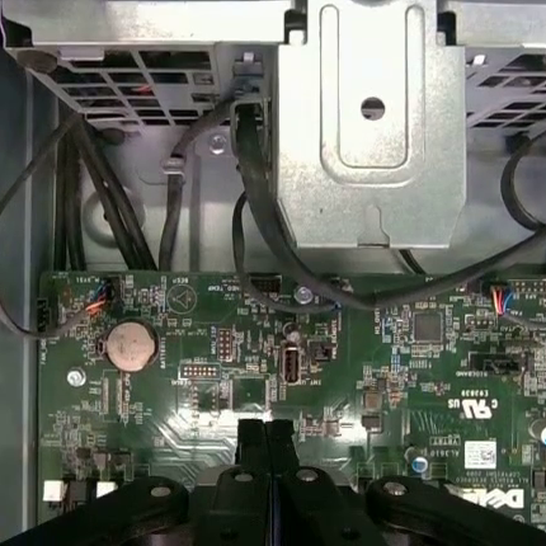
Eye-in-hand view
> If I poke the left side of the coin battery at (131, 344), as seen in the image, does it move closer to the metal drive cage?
yes
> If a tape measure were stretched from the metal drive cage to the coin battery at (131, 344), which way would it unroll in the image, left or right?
left
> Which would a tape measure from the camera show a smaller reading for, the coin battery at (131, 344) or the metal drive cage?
the metal drive cage
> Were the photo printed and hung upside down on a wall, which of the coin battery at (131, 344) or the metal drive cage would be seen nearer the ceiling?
the coin battery
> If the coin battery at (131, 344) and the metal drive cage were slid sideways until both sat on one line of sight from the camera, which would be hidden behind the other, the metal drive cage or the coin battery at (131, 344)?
the coin battery
